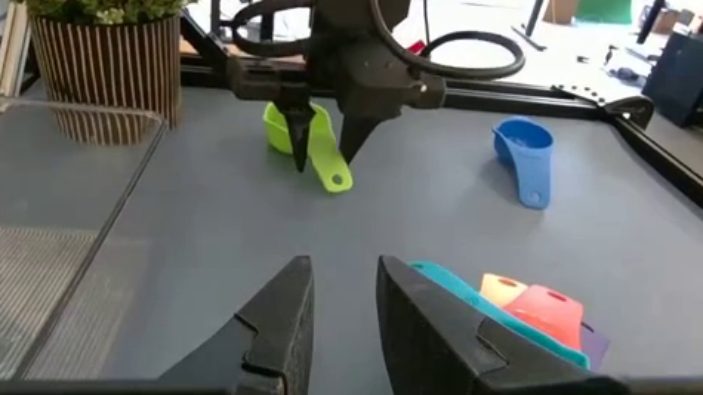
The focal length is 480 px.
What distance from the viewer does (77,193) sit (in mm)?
380

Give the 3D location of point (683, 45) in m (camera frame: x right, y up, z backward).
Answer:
(1.881, 0.869, -2.942)

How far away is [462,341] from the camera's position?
0.070 meters

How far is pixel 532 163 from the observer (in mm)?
481

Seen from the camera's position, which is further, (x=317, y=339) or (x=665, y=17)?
(x=665, y=17)

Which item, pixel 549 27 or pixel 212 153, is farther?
pixel 549 27

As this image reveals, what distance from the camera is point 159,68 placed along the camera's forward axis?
1.440 ft

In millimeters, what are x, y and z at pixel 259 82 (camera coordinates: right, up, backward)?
(-68, 85, -354)

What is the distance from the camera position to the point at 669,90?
119.39 inches

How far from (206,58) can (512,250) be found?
0.415 m

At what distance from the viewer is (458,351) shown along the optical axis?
68 millimetres

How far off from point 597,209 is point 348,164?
0.781 feet

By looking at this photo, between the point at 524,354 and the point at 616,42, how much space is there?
4447 millimetres

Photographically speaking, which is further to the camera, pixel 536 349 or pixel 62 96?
pixel 62 96

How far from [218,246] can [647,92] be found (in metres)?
3.496

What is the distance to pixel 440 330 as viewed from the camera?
73 millimetres

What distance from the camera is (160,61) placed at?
43.7 cm
